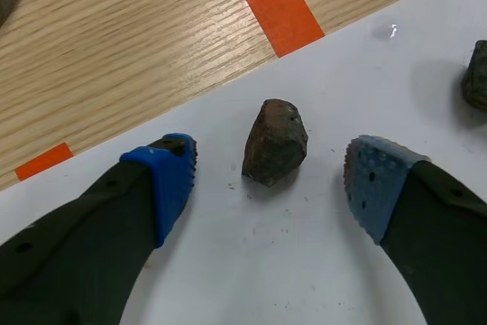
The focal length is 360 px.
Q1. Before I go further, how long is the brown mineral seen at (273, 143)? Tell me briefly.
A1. Roughly 1.1 inches.

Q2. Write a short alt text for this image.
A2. A gripper with blue-tipped fingers is positioned around a dark brown rocky lump on a white surface.

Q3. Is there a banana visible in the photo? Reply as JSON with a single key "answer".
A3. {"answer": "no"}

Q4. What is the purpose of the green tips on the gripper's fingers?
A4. The tips on the gripper's fingers are blue rather than green, and the photo doesn't state their purpose, though they may help with grip.

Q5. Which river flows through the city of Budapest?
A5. The Danube

